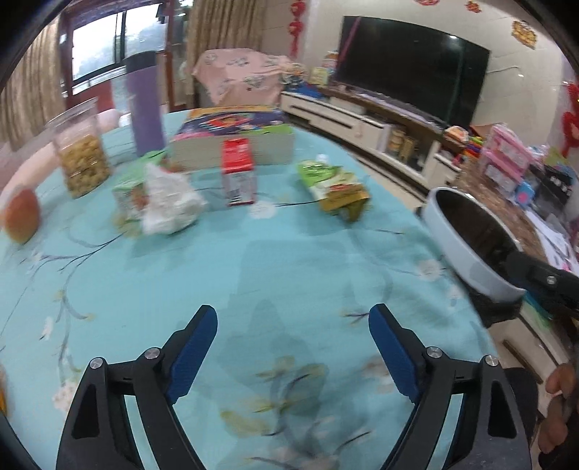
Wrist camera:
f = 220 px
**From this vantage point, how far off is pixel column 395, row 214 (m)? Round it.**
Approximately 0.26 metres

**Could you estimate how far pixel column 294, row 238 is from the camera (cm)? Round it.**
Approximately 23 centimetres

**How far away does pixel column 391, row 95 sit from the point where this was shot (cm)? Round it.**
Approximately 132 centimetres

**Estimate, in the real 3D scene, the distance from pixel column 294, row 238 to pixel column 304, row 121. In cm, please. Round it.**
Approximately 204 centimetres

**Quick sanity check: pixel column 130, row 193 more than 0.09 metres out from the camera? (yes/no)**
Yes

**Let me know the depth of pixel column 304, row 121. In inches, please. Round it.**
Approximately 74 inches

